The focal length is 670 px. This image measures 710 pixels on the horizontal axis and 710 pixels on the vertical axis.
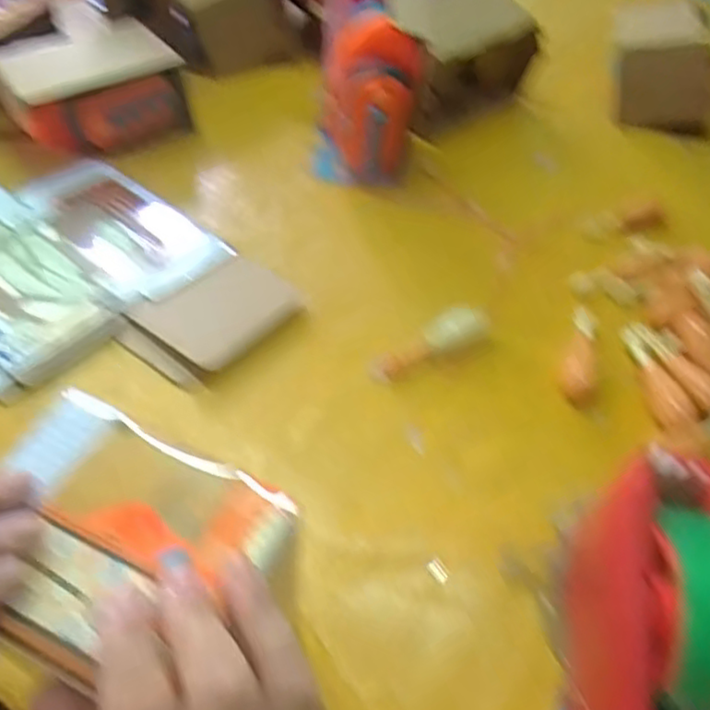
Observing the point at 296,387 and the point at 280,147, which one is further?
the point at 280,147

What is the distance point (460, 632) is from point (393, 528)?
78 millimetres

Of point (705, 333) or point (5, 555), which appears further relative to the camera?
point (705, 333)

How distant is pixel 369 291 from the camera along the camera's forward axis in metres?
0.575

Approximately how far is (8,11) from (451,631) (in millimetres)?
727

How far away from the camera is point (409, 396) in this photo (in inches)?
20.19

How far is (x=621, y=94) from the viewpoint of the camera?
75.9 cm

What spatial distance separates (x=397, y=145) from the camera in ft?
2.160

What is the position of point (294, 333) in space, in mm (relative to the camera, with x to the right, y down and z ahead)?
(-48, -17, 540)

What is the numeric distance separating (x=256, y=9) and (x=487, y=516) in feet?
2.066

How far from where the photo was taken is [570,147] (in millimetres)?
749

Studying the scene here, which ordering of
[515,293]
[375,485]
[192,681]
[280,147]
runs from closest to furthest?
1. [192,681]
2. [375,485]
3. [515,293]
4. [280,147]

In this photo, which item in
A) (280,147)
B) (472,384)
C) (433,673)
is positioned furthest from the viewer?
(280,147)

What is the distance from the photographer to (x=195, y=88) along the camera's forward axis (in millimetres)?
754

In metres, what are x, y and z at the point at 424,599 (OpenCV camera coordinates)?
(0.043, 0.152, 0.418)

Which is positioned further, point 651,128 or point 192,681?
point 651,128

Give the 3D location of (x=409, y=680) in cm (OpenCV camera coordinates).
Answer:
(3.1, 18.6, 38.6)

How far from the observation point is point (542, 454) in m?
0.487

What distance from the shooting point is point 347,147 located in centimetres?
67.7

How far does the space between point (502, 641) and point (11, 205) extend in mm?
543

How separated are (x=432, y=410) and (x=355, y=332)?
3.62 inches

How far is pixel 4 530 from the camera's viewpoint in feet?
0.812

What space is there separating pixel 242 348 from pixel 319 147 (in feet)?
0.902
